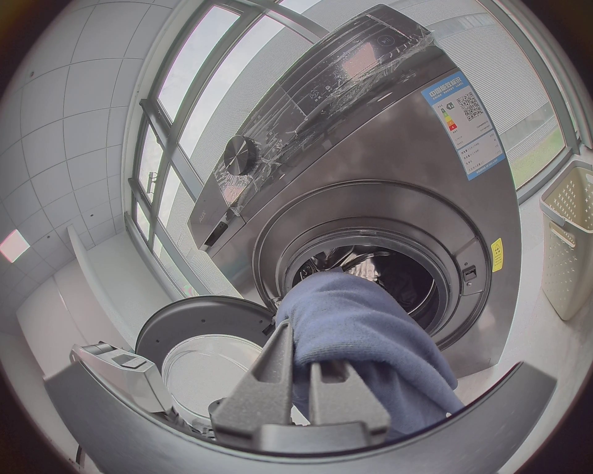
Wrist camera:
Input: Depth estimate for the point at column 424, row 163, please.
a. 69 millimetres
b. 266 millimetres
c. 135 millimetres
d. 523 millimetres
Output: c
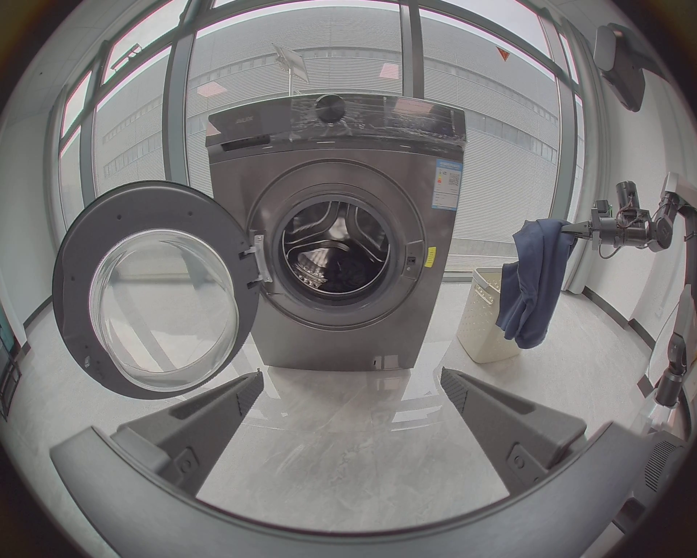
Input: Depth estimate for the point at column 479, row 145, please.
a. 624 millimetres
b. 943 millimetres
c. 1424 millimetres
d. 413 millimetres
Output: b
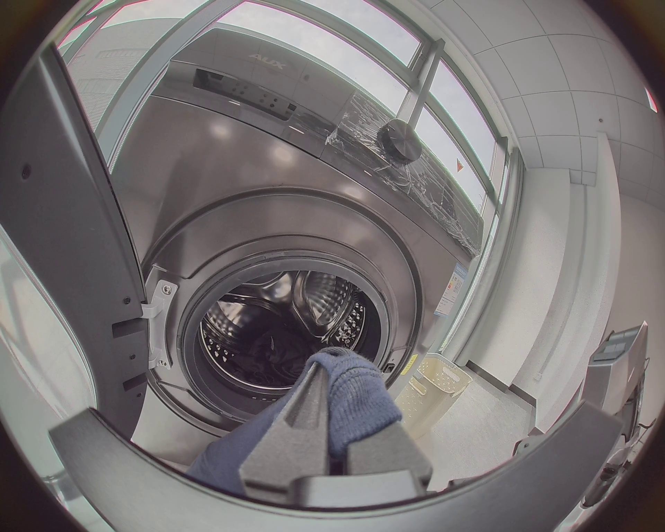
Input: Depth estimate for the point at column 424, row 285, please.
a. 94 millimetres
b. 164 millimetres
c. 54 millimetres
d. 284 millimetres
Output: d
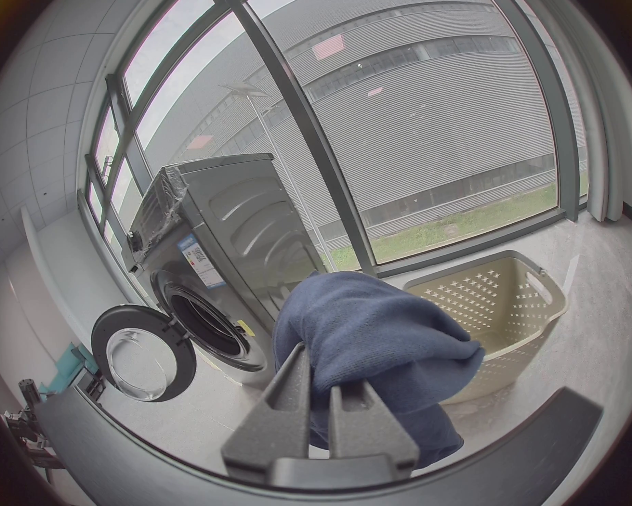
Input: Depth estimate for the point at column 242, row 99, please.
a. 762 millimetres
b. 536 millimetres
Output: a
